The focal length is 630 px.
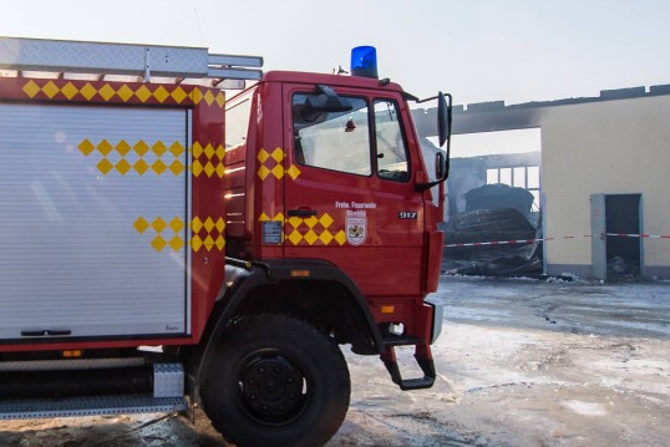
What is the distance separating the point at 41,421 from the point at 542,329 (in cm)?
828

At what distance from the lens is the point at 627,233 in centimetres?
1967

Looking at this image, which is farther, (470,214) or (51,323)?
(470,214)

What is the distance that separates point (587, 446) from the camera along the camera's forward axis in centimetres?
568

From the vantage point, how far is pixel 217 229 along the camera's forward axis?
4.45 meters

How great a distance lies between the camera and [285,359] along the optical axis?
15.4 feet

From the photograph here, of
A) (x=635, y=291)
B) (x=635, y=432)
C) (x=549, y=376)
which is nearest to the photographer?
(x=635, y=432)

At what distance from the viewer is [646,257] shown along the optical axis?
19714 mm

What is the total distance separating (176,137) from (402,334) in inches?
94.5

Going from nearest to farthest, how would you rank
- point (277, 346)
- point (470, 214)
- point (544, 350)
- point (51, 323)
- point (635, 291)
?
point (51, 323) < point (277, 346) < point (544, 350) < point (635, 291) < point (470, 214)

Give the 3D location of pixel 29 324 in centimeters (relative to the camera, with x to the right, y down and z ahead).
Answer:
(-201, 67, 381)

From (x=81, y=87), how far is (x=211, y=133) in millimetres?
962

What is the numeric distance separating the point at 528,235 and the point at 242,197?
62.5 ft

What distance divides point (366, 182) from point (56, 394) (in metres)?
2.78

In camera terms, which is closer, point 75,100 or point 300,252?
point 75,100

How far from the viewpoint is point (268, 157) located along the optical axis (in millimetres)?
4709

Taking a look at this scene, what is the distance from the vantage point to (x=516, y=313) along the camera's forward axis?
13.1 metres

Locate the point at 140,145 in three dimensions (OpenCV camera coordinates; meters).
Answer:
(-1.34, -0.54, 4.16)

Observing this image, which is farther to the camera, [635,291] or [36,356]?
[635,291]

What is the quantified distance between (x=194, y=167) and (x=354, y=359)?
4709 mm

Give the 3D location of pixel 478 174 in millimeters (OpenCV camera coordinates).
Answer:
(8551, -3228, 46118)

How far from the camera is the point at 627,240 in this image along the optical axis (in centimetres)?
2004

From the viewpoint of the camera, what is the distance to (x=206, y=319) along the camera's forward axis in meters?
4.44
